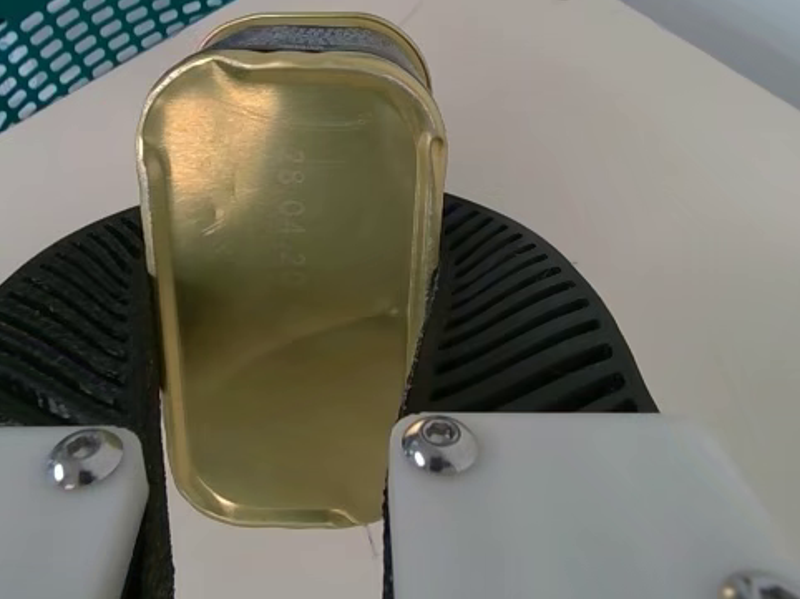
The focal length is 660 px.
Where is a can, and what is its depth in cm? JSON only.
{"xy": [291, 140], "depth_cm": 9.4}
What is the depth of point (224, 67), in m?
0.092
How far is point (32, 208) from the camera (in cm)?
43.8
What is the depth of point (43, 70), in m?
0.755
